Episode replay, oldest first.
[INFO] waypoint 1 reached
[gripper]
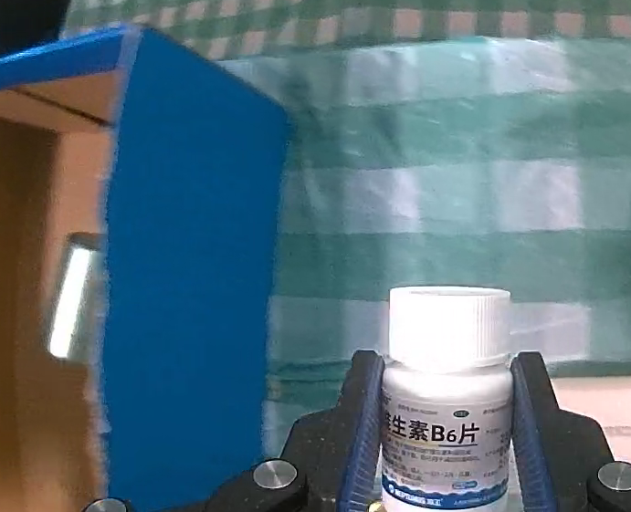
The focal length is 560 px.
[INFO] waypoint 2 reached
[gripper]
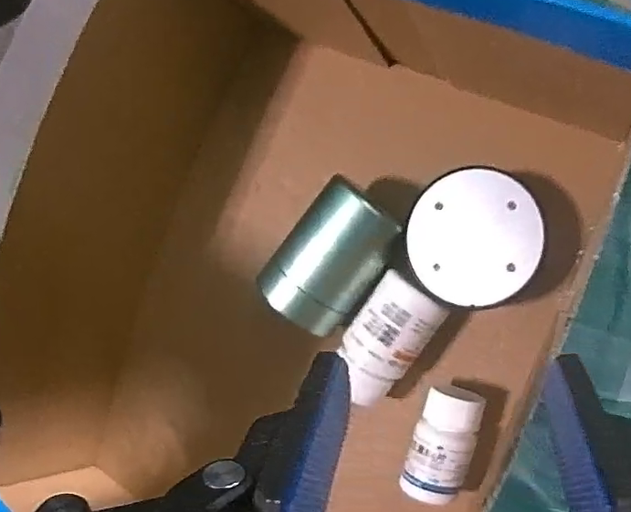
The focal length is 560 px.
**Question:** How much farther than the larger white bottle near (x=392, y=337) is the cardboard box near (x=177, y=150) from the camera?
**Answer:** Close to 3.0 inches.

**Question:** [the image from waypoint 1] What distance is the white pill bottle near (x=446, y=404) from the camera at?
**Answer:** About 4.0 inches from the camera.

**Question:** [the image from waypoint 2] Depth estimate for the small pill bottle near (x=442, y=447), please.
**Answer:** The camera is 8.9 inches from the small pill bottle near (x=442, y=447).

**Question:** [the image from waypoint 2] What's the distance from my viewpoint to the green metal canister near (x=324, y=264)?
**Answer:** Around 9.4 inches.

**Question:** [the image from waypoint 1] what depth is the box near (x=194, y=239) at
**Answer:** Estimated at 8.3 inches.

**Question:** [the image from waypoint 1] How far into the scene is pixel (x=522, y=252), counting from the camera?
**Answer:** Roughly 8.6 inches.

